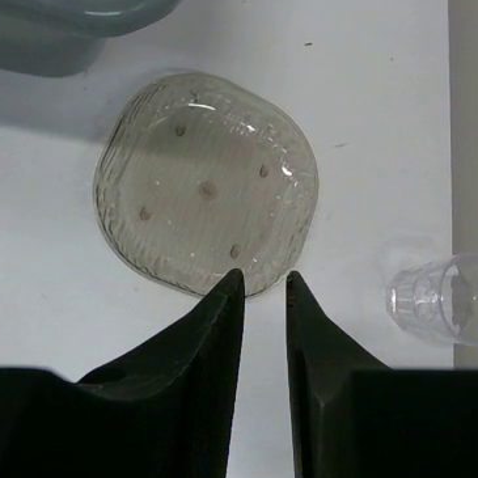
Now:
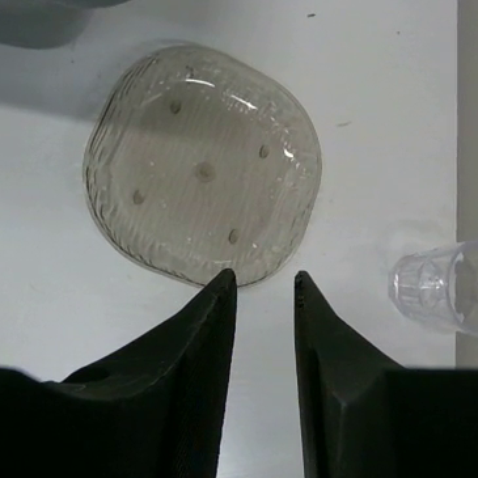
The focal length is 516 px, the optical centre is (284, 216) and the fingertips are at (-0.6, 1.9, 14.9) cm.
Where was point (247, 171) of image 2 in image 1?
[248, 190]
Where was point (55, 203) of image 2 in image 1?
[67, 219]
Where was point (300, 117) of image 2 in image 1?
[298, 138]
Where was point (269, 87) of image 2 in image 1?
[268, 110]
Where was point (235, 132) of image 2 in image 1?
[236, 153]
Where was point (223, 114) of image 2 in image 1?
[225, 136]
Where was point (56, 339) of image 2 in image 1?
[69, 346]
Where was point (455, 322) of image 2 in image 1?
[450, 334]
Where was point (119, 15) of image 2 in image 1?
[128, 44]
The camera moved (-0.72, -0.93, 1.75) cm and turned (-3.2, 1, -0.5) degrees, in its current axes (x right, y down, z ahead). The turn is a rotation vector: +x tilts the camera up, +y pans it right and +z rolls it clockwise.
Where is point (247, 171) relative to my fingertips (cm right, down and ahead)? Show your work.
Same point in image 1: (248, 190)
Lens distortion: small, but the shift is too small to rely on once the turn is undone
Estimated depth ≈ 34.4 cm
Right of the camera = (x - centre x) * depth / focal length = (247 - 284) * 34.4 / 516 = -2.5 cm
Down from the camera = (y - centre y) * depth / focal length = (171 - 216) * 34.4 / 516 = -3.0 cm
Offset = (right, down, depth) - fingertips = (-2.5, -3.0, 34.4) - (-0.6, 1.9, 14.9) = (-1.9, -4.9, 19.5) cm
Would closing now pinch that exact spot? no
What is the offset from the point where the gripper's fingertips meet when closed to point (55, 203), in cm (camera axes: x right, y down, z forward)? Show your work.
Same point in image 1: (67, 219)
Lens distortion: small
Without the rotation = (67, 219) rotated by (3.2, -1, 0.5) degrees = (56, 188)
Parallax in y = 188 - 203 = -15 px
Pixels from centre = 188 - 216 = -28 px
Depth = (focal length * move down - pixels from centre * move ahead) / parallax = (516 * (-0.93) - (-28) * 1.75) / (-15) = (-479.88 - (-49)) / (-15) = -430.88 / (-15) = 28.7 cm
Right of the camera = (x - centre x) * depth / focal length = (55 - 284) * 28.7 / 516 = -12.7 cm
Down from the camera = (y - centre y) * depth / focal length = (203 - 216) * 28.7 / 516 = -0.7 cm
Offset = (right, down, depth) - fingertips = (-12.7, -0.7, 28.7) - (-0.6, 1.9, 14.9) = (-12.1, -2.6, 13.8) cm
Would closing now pinch that exact spot? no
